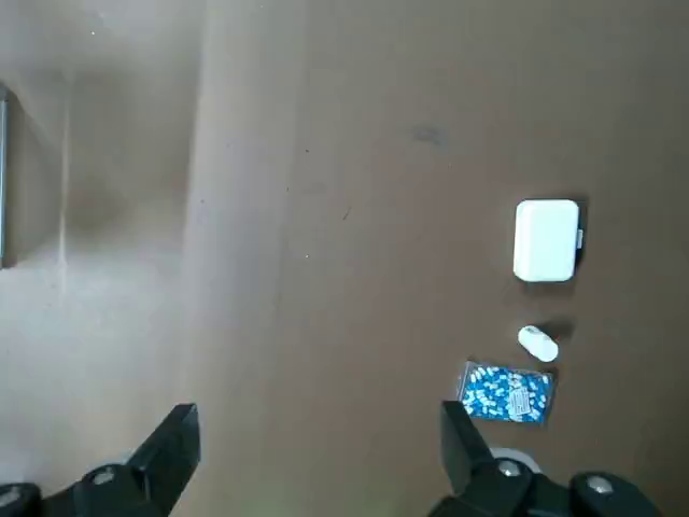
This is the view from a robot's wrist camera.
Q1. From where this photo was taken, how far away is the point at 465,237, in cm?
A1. 57.5 cm

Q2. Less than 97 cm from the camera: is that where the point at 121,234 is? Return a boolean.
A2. True

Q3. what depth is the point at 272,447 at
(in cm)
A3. 62.8 cm

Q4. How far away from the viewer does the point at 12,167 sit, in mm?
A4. 543 mm

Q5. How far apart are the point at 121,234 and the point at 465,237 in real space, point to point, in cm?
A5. 47.1 cm

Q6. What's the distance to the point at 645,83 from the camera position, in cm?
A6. 54.2 cm

